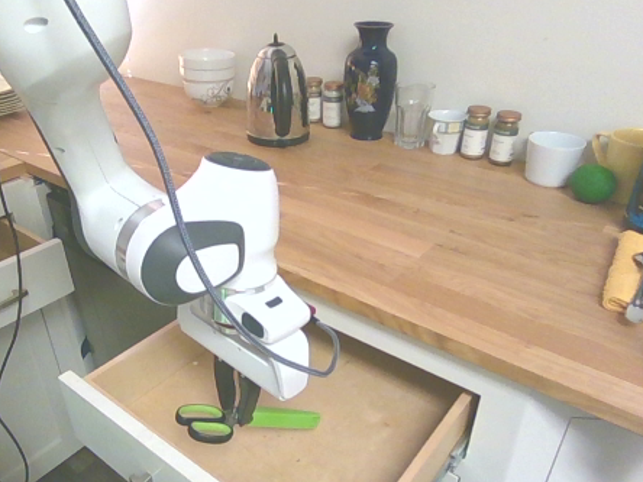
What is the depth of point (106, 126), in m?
0.527
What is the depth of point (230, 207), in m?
0.530
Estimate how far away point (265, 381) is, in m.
0.624
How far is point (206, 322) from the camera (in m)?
0.673
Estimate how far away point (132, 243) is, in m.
0.504
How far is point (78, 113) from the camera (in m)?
0.493
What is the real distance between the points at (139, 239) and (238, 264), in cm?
9.7
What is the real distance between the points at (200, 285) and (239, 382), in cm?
20.3
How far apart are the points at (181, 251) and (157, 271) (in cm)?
2.9
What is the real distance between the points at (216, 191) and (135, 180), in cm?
10.3
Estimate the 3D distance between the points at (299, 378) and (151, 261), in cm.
21.7
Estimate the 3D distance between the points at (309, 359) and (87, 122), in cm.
32.9
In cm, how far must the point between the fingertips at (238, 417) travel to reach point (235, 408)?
1.2
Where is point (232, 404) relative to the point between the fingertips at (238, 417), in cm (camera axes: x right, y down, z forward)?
-0.7, -1.8, -0.6
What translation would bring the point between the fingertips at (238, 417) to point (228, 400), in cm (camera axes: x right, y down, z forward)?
-1.2, -2.6, -1.6
